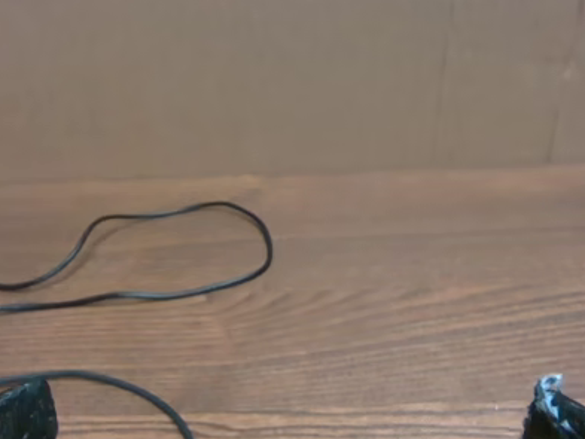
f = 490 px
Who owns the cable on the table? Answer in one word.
Unknown
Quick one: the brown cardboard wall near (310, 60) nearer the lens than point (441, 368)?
No.
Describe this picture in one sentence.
Dark cables lie on a brown wooden surface in front of a plain tan backdrop, with dark gripper tips showing at the bottom corners.
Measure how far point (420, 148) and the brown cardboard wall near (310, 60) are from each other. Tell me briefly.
Approximately 176 millimeters.
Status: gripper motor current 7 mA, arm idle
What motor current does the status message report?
7 mA
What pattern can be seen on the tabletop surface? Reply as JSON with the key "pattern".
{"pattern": "wood grain"}
